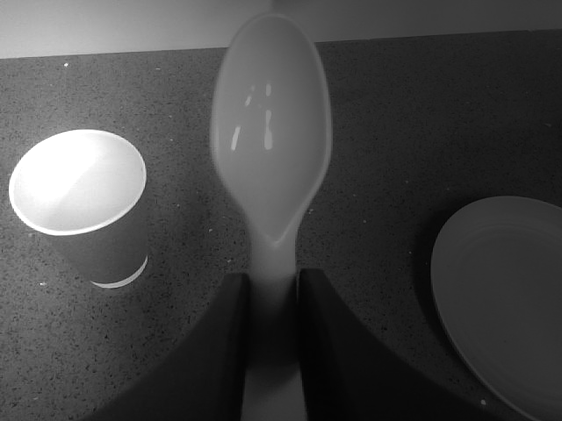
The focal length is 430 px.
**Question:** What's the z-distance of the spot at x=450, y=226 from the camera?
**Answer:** About 43.1 centimetres.

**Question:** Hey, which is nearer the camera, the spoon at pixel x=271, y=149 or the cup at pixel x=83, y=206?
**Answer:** The spoon.

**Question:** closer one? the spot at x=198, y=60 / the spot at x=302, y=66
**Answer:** The spot at x=302, y=66.

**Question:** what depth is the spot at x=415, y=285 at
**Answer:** About 42.2 centimetres.

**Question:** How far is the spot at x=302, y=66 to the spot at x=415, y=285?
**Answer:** About 35.4 centimetres.

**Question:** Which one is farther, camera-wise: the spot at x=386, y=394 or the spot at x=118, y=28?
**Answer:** The spot at x=118, y=28.

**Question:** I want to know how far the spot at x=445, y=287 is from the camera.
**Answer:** About 40.6 centimetres.

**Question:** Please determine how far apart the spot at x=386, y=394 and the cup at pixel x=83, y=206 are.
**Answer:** About 33.2 centimetres.

